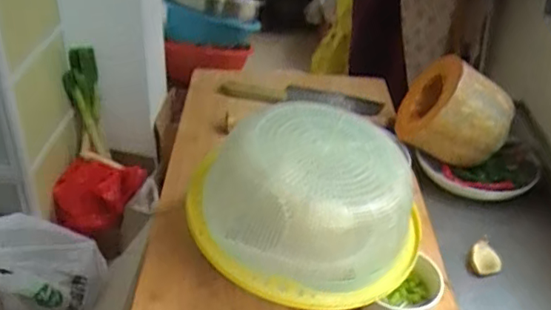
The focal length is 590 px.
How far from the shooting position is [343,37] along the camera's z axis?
156.3 centimetres

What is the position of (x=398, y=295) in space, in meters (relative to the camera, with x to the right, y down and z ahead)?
(0.145, 0.165, 0.689)

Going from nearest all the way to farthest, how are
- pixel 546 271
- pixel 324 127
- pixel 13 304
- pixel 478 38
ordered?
pixel 324 127 < pixel 546 271 < pixel 478 38 < pixel 13 304

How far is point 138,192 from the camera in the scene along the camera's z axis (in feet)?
6.223

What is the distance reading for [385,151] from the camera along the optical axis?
683mm

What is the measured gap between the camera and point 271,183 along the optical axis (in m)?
0.629

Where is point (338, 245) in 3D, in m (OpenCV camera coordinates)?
(0.068, 0.097, 0.626)

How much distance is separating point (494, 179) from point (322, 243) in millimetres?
420

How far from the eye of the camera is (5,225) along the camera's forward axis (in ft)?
5.158

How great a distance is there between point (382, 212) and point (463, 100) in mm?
327

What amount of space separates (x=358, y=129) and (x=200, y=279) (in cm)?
26.4

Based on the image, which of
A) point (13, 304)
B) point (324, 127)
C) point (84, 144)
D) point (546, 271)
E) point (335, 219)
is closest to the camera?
point (335, 219)

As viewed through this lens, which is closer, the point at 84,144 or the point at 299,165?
the point at 299,165

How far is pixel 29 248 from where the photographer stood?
159.9cm

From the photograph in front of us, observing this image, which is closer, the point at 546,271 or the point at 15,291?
the point at 546,271

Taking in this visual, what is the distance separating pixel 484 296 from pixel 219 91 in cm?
61.4

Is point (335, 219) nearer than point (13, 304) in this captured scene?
Yes

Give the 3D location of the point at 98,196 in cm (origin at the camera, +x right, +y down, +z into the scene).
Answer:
(-56.9, 13.5, 189.0)

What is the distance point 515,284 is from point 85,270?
4.176ft

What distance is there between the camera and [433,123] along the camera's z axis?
87.0cm

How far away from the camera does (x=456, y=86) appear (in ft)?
2.865

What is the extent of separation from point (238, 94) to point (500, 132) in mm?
515

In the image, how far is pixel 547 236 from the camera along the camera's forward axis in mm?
867
